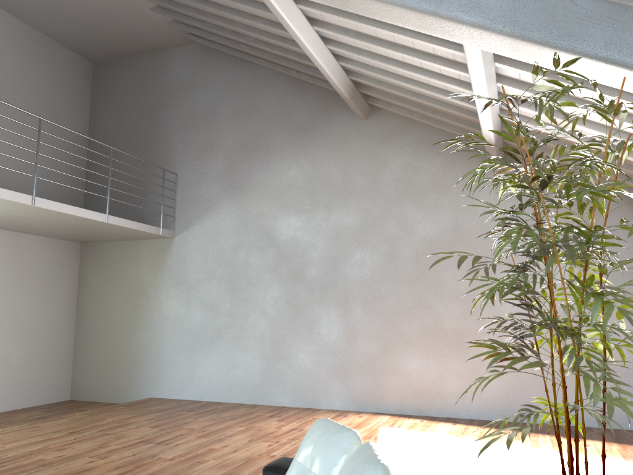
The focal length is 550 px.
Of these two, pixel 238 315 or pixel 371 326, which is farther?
pixel 238 315

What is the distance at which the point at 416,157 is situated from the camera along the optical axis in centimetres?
760

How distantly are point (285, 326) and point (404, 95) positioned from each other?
3.61m

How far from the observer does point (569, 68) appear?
2938 mm

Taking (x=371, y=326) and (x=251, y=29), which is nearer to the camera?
(x=251, y=29)

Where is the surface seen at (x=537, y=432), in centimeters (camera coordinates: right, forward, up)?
(246, 610, -217)

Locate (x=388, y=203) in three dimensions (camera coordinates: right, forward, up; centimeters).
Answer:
(101, 765, 48)

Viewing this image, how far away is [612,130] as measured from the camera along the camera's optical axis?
496 cm

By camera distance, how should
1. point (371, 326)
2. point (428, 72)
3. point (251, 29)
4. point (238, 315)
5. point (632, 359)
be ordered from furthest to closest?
point (238, 315), point (371, 326), point (251, 29), point (632, 359), point (428, 72)

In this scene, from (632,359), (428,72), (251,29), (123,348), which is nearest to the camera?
(428,72)

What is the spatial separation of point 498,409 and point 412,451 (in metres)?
2.10

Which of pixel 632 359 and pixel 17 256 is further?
pixel 17 256

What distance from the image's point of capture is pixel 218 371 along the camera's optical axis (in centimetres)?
822

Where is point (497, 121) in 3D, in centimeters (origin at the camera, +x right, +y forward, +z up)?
(190, 574, 121)

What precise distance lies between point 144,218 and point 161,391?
9.19 feet

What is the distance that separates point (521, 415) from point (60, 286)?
832cm

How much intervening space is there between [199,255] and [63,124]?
3.32 m

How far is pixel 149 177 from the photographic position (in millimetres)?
9156

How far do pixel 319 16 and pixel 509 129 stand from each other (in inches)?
142

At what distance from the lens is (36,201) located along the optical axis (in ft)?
20.7

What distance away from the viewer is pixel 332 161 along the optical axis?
8036 millimetres

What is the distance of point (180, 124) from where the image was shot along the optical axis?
29.8 ft

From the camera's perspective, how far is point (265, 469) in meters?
2.76
